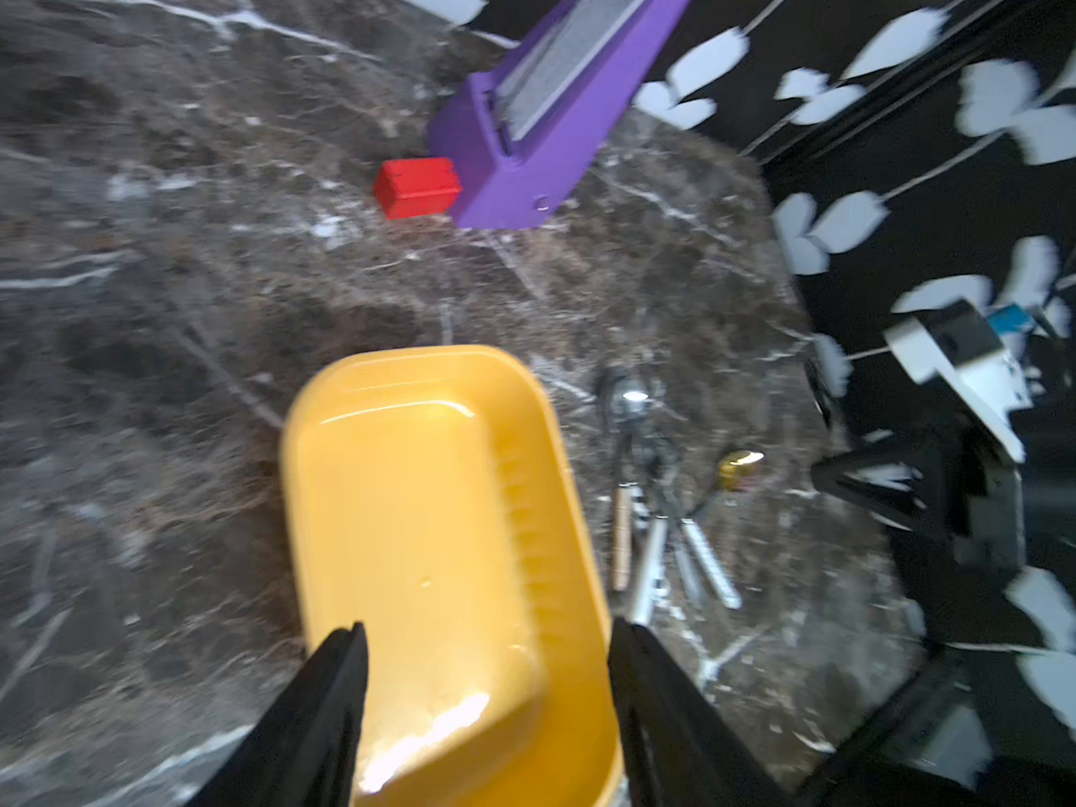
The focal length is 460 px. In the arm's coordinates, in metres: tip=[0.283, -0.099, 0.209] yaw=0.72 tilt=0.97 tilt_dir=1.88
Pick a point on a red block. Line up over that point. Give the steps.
Red block: pixel (416, 186)
Going straight down, the gripper lands at: (299, 608)
Offset right in the image ≈ 0.037 m
Offset up in the image ≈ 0.263 m
Image right, in the arm's axes = (cos(yaw), sin(yaw)) = (cos(0.72), sin(0.72)) = (0.752, 0.659)
Image up, in the arm's axes = (-sin(yaw), cos(yaw)) = (-0.659, 0.752)
Move = offset right * image right + offset up * image up = 0.037 * (0.752, 0.659) + 0.263 * (-0.659, 0.752) = (-0.145, 0.222) m
New position = tip + move = (0.283, -0.099) + (-0.145, 0.222) = (0.138, 0.123) m
Distance to move = sqrt((-0.145)^2 + 0.222^2) = 0.265 m
Lined up to begin with (within 0.02 m)? 0.265 >= 0.02, so no
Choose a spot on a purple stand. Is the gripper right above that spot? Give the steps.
Purple stand: pixel (517, 175)
Going straight down, the gripper lands at: (299, 608)
Offset right in the image ≈ 0.106 m
Offset up in the image ≈ 0.280 m
Image right, in the arm's axes = (cos(yaw), sin(yaw)) = (cos(0.72), sin(0.72)) = (0.752, 0.659)
Image up, in the arm's axes = (-sin(yaw), cos(yaw)) = (-0.659, 0.752)
Move = offset right * image right + offset up * image up = 0.106 * (0.752, 0.659) + 0.280 * (-0.659, 0.752) = (-0.105, 0.280) m
New position = tip + move = (0.283, -0.099) + (-0.105, 0.280) = (0.178, 0.181) m
Distance to move = sqrt((-0.105)^2 + 0.280^2) = 0.299 m
Lined up (within 0.02 m)? 0.299 >= 0.02, so no
